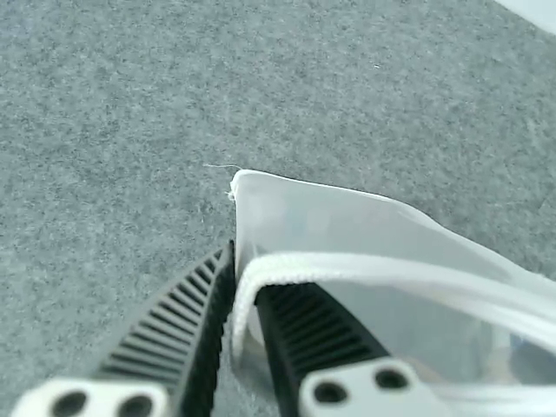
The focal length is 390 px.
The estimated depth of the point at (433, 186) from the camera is 0.306m.
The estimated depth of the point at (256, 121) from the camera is 0.308m.
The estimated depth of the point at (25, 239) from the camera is 0.269m.
